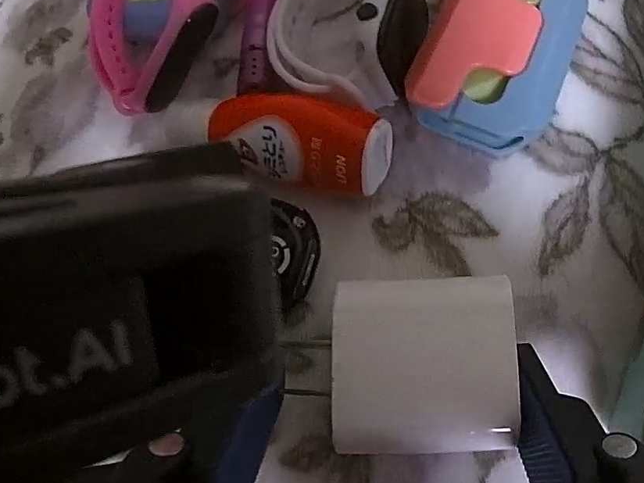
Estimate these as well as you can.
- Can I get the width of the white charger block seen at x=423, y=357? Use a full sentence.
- For the white charger block seen at x=423, y=357, the width is 0.040 m.
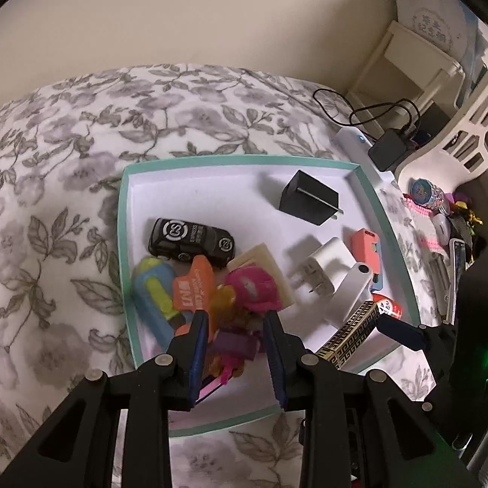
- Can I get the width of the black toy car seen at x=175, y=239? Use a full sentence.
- For the black toy car seen at x=175, y=239, the width is 0.031 m.
